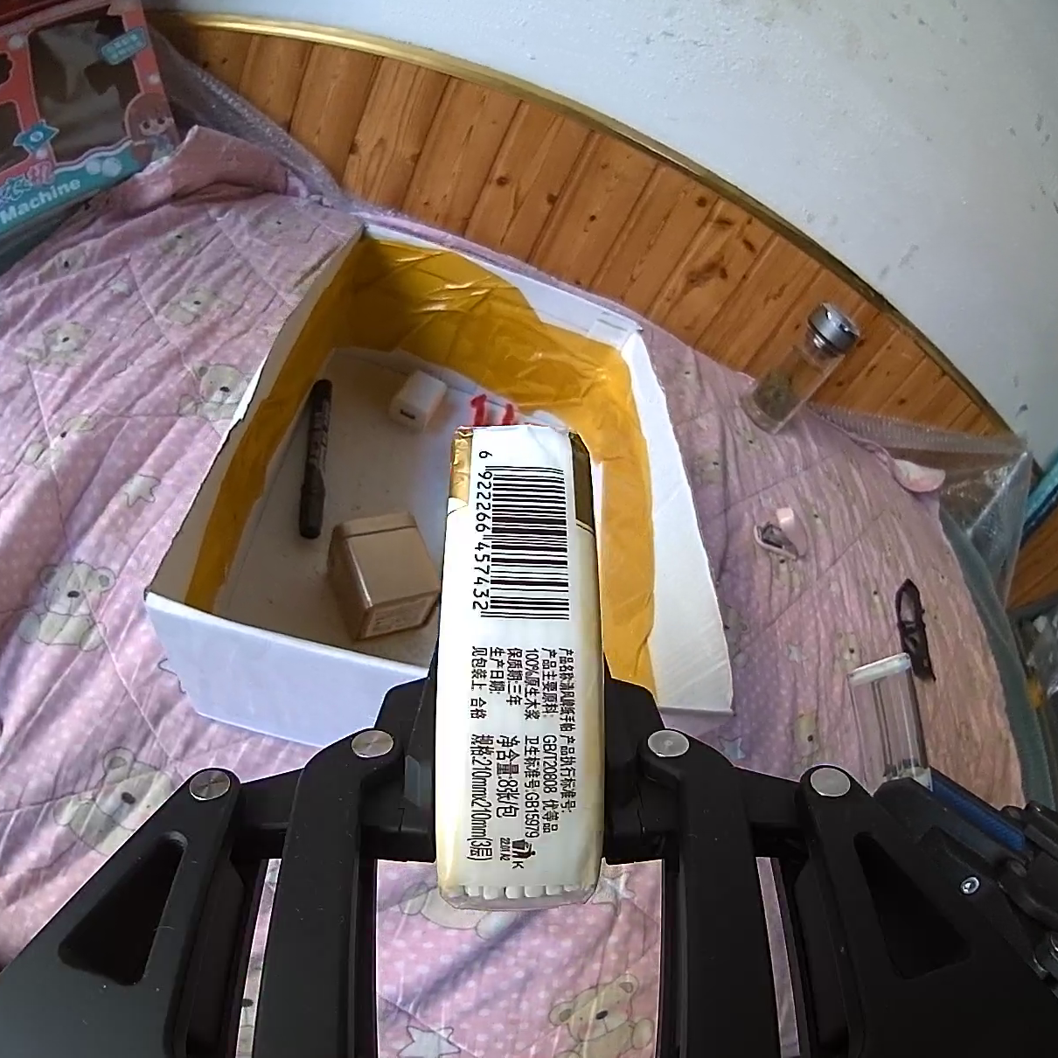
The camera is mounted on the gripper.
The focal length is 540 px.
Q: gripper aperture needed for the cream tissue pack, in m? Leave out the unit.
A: 0.024
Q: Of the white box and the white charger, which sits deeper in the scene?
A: white charger
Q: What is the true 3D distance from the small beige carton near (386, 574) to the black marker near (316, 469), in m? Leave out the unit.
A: 0.103
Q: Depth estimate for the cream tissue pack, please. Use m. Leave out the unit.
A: 0.076
